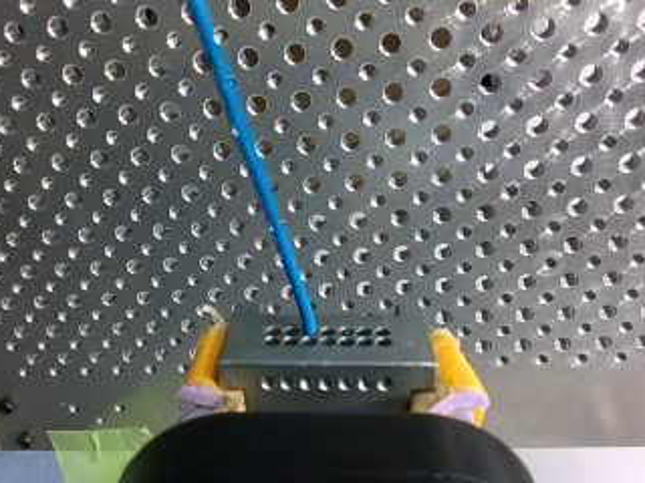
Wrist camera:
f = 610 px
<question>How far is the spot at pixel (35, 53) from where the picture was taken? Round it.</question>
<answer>0.27 meters</answer>
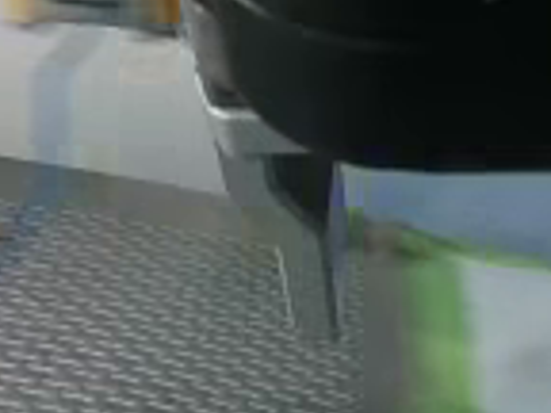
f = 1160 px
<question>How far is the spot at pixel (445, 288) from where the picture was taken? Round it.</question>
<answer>0.75 meters</answer>
